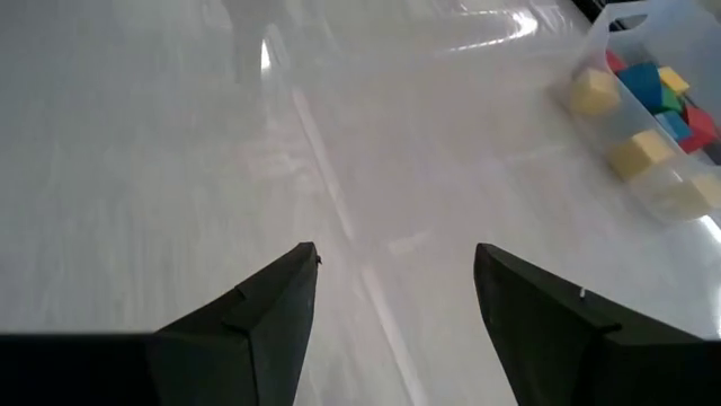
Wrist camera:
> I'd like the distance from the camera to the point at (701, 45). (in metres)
0.37 metres
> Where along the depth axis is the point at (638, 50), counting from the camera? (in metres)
0.41 metres
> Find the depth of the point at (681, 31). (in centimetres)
37 centimetres
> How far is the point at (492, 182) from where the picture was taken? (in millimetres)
309 millimetres
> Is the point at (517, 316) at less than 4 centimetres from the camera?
no
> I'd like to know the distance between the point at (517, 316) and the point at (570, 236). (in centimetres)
26 centimetres
